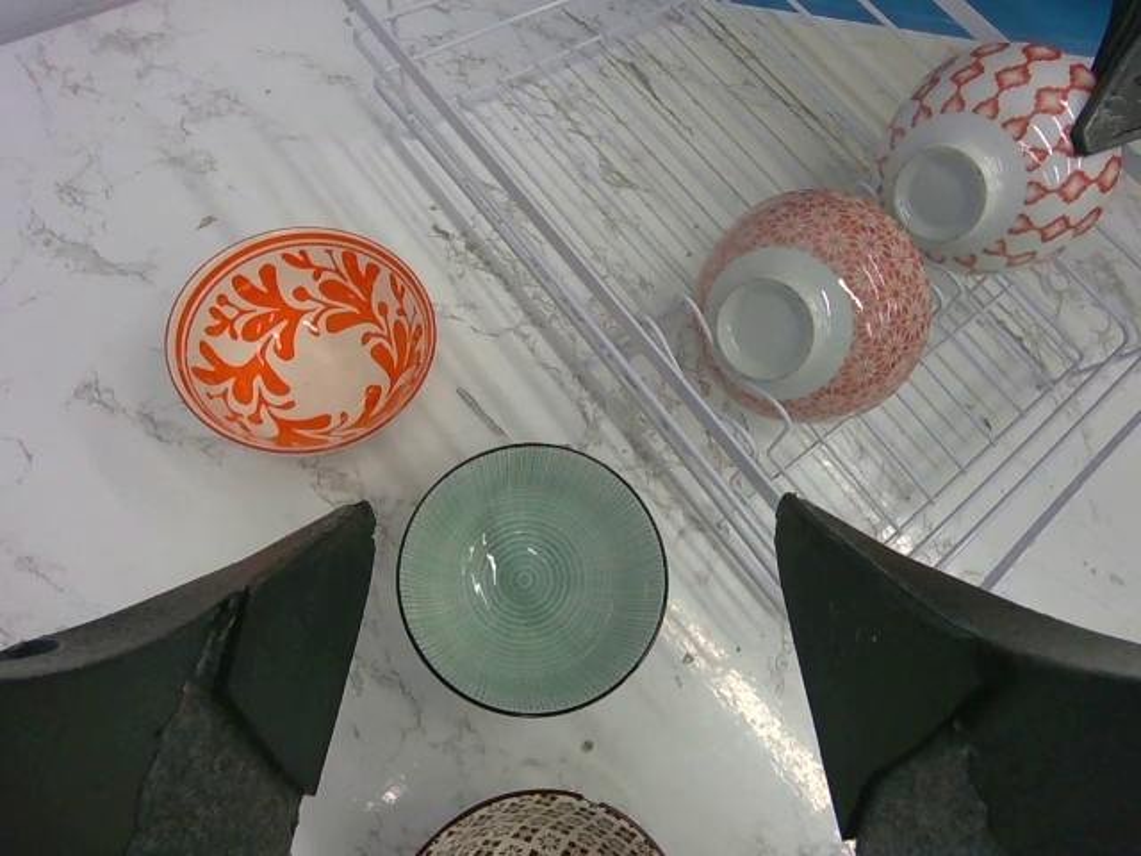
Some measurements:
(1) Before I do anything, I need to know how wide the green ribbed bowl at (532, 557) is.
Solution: 111 mm
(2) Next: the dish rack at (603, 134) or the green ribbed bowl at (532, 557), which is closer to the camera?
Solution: the green ribbed bowl
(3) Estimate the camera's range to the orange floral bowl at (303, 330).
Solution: 355 mm
